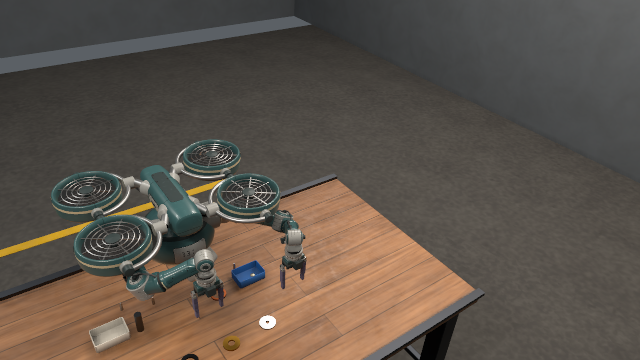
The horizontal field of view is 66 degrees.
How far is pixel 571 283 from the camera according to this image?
3572 mm

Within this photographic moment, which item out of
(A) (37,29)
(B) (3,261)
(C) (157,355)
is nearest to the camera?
(C) (157,355)

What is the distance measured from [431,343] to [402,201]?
6.446 ft

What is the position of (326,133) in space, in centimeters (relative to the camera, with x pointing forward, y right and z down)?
(523.2, 6.9, -49.5)

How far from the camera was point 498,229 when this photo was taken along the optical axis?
404.4 cm

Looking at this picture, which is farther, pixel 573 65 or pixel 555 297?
pixel 573 65

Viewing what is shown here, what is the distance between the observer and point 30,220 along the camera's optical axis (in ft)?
12.51

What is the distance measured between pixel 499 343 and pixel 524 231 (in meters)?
1.25

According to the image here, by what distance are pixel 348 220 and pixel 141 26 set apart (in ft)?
19.57

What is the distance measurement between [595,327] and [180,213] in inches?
113.89

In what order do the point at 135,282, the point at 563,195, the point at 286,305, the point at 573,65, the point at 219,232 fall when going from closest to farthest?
1. the point at 135,282
2. the point at 286,305
3. the point at 219,232
4. the point at 563,195
5. the point at 573,65

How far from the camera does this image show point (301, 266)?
1.88 m

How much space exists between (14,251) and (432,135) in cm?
398.0

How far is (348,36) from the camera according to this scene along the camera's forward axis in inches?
302.52

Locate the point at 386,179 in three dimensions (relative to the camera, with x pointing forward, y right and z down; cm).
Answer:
(456.5, 61.7, -0.5)

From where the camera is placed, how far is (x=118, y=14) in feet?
22.98

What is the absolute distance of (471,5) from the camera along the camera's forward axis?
224.83 inches

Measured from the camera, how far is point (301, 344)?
1.96 meters

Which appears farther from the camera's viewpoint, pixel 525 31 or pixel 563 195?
pixel 525 31

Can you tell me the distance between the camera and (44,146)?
15.441 ft

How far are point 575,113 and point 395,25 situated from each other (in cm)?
275.3

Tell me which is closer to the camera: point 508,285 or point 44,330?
point 44,330

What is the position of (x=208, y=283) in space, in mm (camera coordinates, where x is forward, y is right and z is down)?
(1625, -368, 342)
